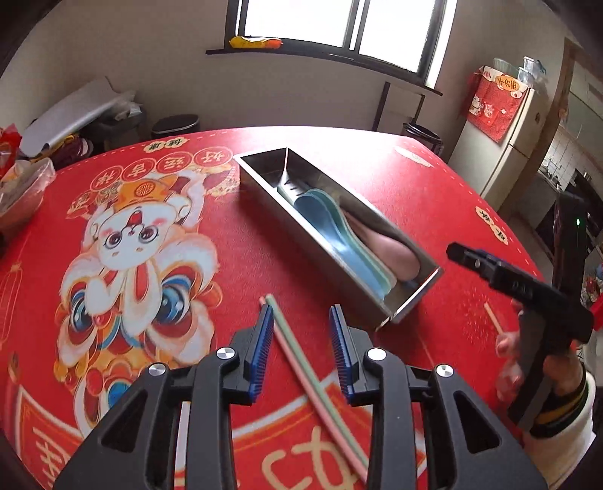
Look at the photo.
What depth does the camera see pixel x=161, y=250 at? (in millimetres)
227 mm
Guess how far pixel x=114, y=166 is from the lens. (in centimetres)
33.3 cm
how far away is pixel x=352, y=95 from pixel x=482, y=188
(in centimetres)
116.7 cm
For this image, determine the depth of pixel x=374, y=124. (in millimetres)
1316 mm
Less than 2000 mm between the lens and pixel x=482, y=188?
yep
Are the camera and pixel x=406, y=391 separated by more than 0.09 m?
nope
